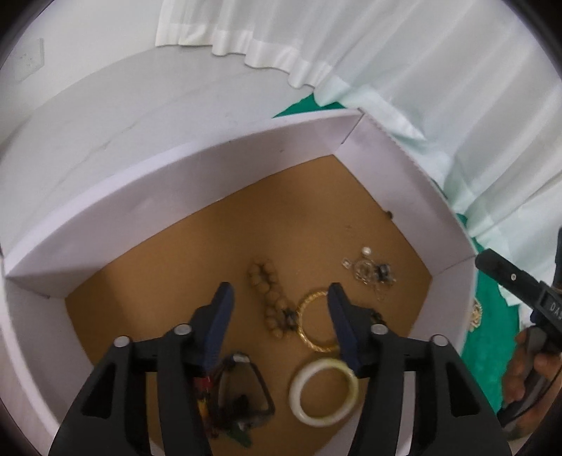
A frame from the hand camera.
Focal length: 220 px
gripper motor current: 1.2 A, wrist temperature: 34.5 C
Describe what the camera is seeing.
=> Black gripper fingers reach over an open white box with a brown bottom holding bracelets and other small jewelry, with a white curtain behind and another black gripper at the right edge.
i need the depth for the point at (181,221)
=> In this image, the depth of the point at (181,221) is roughly 20.5 centimetres.
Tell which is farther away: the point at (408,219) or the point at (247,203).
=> Seen from the camera, of the point at (408,219) and the point at (247,203) the further one is the point at (408,219).
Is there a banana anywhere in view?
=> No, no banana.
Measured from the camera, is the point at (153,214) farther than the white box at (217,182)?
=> no
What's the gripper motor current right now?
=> 1.2 A
